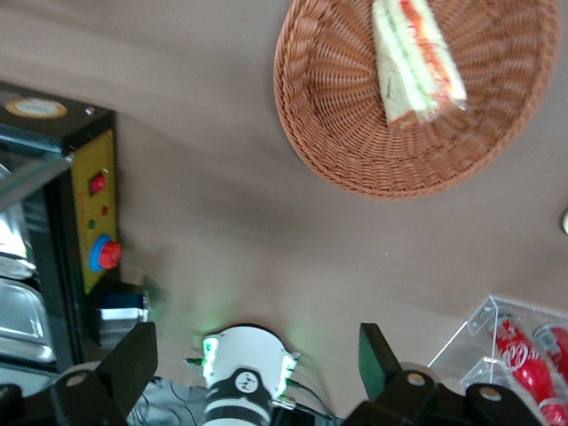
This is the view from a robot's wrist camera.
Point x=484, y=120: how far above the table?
Its height is 2.5 cm.
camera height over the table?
It's 45.7 cm up.
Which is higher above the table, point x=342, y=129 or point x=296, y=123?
It's point x=296, y=123.
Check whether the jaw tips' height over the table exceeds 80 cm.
No
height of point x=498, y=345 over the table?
It's 6.9 cm up.
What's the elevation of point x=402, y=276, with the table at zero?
It's 0.0 cm up.
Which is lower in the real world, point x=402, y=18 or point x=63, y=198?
It's point x=402, y=18.
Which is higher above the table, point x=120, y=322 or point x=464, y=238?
Point x=120, y=322 is higher.
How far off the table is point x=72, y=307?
It's 12.6 cm up.
